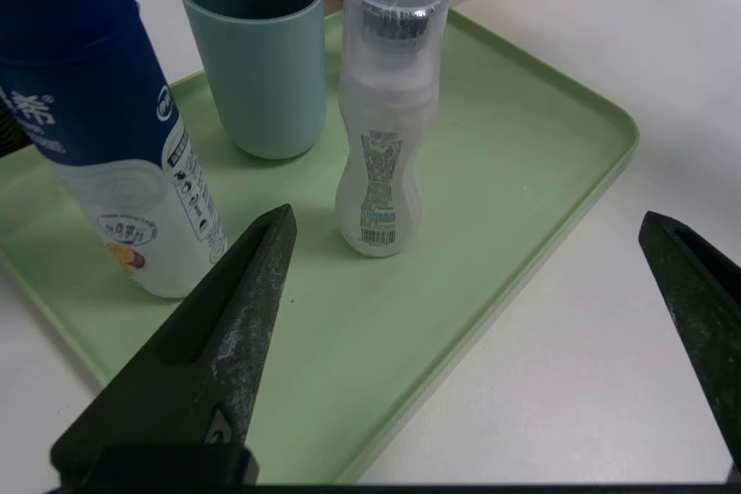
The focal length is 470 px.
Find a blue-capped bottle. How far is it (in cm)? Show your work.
Position in the image: (107, 142)
Edges: (47, 158), (163, 73)
Size in pixels = sqrt((163 - 47)**2 + (158 - 73)**2) = 144 px
Actual size ~ 4.9 cm
Depth = focal length * actual size / size in pixels = 470 * 4.9 / 144 = 16.0 cm
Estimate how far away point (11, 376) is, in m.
0.21
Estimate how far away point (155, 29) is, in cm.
37.6
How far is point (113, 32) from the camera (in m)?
0.14
